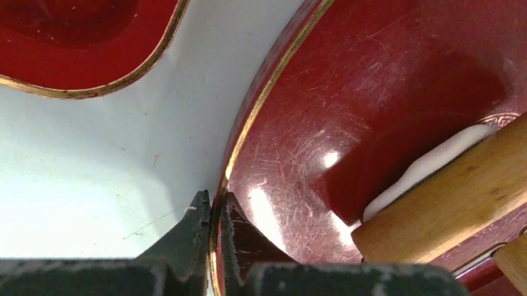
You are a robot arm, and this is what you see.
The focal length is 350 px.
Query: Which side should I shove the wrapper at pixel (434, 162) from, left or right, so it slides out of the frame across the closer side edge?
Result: left
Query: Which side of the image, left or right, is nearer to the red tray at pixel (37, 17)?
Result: left
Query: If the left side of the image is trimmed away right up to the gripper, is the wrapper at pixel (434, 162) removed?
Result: no
